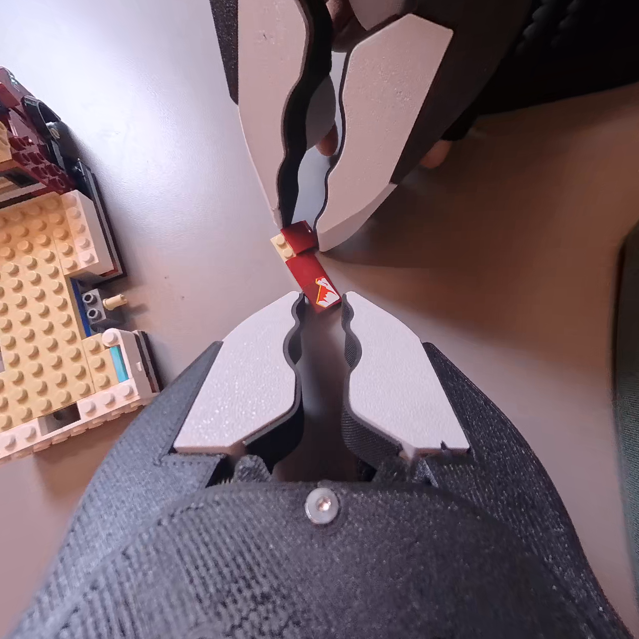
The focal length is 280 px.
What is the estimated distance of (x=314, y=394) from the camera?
0.140 m

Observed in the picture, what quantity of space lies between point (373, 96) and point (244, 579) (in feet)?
0.398

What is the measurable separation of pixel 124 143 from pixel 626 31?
299 mm

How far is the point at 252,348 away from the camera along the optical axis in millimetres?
93

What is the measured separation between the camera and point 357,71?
3.32 inches

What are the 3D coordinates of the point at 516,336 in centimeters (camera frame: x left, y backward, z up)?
(-10.4, -14.5, -0.9)

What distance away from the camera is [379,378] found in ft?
0.266

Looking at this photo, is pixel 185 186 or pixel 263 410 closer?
pixel 263 410

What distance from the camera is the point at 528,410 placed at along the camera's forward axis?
13.9cm

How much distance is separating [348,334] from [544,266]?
130mm

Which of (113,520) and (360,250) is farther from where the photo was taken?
(360,250)

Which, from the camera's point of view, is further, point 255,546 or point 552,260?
point 552,260

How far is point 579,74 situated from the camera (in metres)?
0.159

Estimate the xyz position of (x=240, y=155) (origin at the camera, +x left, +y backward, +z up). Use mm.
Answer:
(46, -163, 96)

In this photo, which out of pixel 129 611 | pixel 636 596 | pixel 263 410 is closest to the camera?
pixel 129 611

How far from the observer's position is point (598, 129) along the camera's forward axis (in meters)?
0.167

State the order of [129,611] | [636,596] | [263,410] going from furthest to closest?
[636,596]
[263,410]
[129,611]

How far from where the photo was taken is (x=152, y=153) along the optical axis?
0.162 metres

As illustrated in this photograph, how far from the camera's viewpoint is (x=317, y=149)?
162mm

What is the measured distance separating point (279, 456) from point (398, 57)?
0.116 metres

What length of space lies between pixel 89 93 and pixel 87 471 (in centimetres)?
21.2

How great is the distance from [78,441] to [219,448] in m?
0.119

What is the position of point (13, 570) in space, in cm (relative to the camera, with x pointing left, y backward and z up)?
(13.2, -12.5, -10.8)
